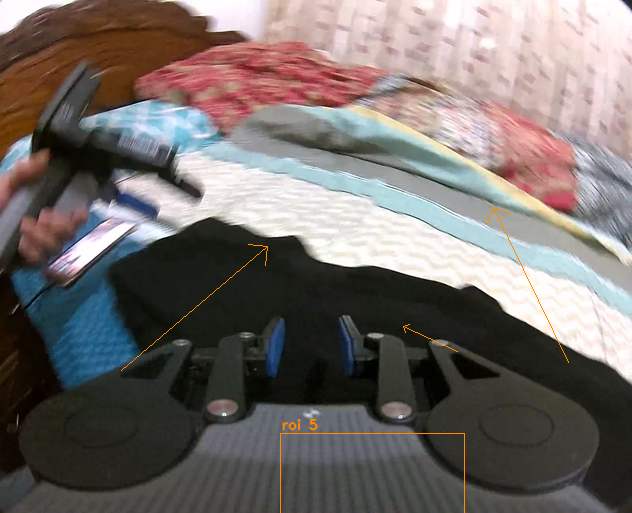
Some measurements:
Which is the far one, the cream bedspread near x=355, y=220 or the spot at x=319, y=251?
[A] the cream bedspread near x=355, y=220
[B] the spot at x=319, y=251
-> [A] the cream bedspread near x=355, y=220
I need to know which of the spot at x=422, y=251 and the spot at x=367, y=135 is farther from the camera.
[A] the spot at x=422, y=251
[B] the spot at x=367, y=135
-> [B] the spot at x=367, y=135
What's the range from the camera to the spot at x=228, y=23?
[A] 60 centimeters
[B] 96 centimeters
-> [B] 96 centimeters
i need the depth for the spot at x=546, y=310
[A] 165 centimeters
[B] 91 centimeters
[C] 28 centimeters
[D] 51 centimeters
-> [C] 28 centimeters
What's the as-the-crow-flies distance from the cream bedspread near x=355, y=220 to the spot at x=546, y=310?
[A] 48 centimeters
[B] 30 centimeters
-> [B] 30 centimeters
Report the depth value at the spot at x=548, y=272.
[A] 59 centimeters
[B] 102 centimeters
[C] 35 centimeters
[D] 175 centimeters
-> [C] 35 centimeters
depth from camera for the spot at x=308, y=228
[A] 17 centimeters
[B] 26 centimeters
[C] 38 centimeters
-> [C] 38 centimeters
